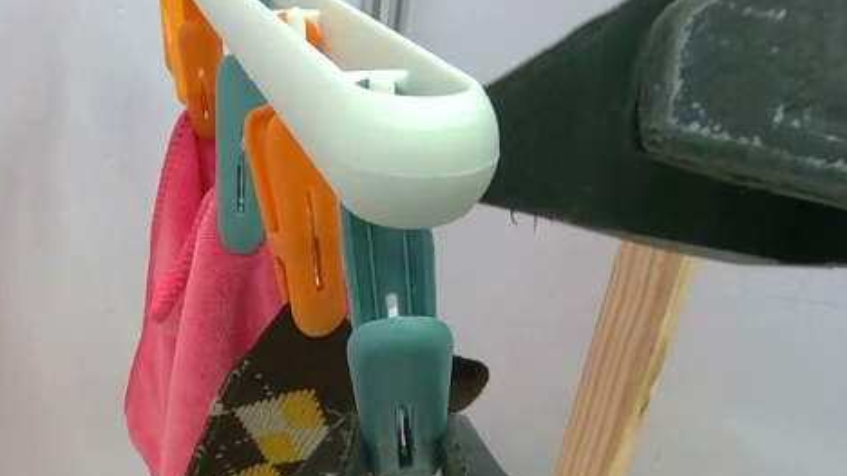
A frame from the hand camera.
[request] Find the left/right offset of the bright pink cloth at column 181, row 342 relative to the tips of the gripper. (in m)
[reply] left by 0.075 metres
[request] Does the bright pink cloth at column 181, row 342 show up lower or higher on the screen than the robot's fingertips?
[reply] higher
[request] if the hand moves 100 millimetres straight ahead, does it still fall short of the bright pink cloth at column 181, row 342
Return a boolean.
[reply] false
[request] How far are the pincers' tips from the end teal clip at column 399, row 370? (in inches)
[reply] 1.3 inches
